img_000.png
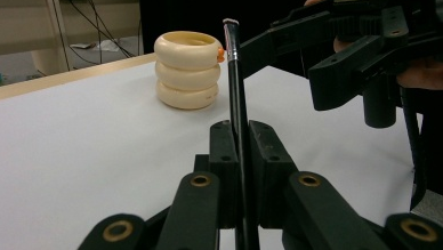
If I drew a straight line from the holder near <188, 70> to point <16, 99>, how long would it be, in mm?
253 mm.

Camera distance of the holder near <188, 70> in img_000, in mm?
338 mm.

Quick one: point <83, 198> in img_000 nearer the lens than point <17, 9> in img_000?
Yes.

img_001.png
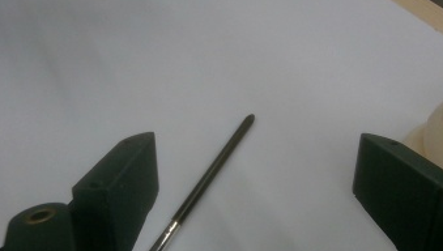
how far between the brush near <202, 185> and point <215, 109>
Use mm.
68 mm.

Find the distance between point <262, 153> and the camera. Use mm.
209 mm.

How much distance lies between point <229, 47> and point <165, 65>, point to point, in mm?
64 mm.

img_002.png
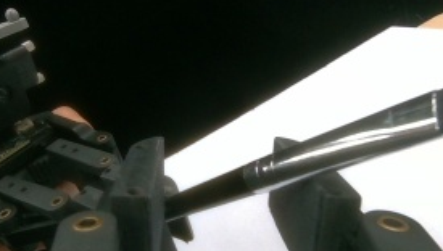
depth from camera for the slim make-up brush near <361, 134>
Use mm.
61 mm.

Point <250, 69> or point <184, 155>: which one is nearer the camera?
Point <184, 155>.

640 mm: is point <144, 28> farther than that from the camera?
Yes.

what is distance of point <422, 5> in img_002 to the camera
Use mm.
1304 mm.

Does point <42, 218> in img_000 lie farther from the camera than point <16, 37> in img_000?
No.

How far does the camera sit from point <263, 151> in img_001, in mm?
210 mm.

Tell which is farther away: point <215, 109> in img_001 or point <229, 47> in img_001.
Point <229, 47> in img_001.

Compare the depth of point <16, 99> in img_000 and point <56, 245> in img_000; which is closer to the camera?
Point <56, 245> in img_000.

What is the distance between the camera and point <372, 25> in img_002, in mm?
1307 mm.

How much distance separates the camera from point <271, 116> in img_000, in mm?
391 mm.

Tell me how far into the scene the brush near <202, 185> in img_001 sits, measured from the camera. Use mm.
189 mm.

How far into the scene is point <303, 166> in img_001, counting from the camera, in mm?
205 mm.

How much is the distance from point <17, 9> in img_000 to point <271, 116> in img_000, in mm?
1515 mm.

